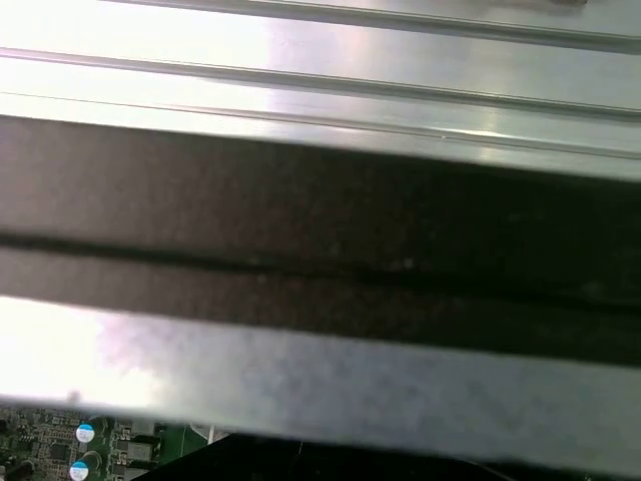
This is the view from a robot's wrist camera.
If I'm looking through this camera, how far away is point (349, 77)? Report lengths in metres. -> Somewhere near 0.203 m.
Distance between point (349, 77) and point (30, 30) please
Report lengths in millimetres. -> Just about 168 mm.
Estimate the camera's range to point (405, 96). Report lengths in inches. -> Approximately 7.9 in.
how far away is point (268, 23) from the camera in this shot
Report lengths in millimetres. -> Depth: 206 mm.
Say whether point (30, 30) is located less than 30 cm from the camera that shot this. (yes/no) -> yes
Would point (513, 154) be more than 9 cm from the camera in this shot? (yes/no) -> yes
